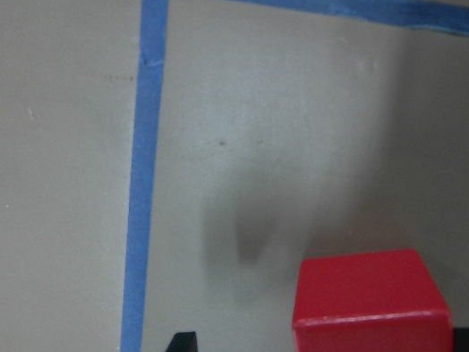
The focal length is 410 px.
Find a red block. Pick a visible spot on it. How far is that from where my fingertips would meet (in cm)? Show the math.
Where the fingertips would meet: at (321, 339), depth ≈ 16.0 cm
Red block: at (372, 318), depth ≈ 12.7 cm
Ahead = object depth − fingertip depth = 12.7 − 16.0 = -3.3 cm
Right of the fingertips ≈ 1.3 cm
Down from the fingertips ≈ -1.8 cm
Total distance = √(ahead² + right² + down²) = √((-3.3)² + 1.3² + (-1.8)²) = 4.0 cm
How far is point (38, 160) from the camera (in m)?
0.177
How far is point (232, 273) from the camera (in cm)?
18.4
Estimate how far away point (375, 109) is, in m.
0.161
